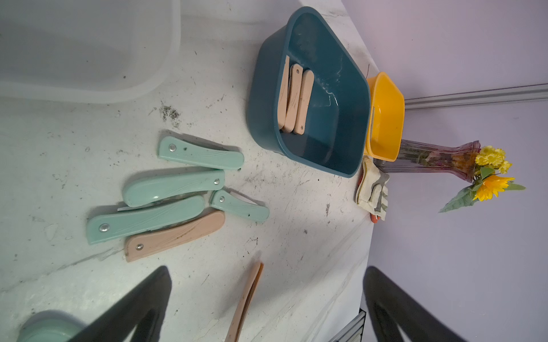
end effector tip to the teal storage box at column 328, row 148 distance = 330 millimeters
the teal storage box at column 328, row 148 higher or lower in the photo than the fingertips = higher
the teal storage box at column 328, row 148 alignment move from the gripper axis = 119 millimeters right, 55 millimeters down
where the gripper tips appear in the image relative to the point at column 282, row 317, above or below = above
